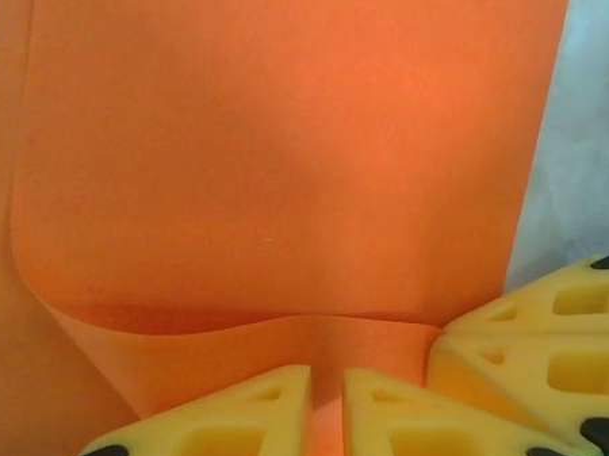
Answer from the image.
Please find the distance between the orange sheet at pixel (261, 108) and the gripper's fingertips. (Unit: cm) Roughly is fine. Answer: about 5 cm
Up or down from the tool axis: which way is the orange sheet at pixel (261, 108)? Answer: up
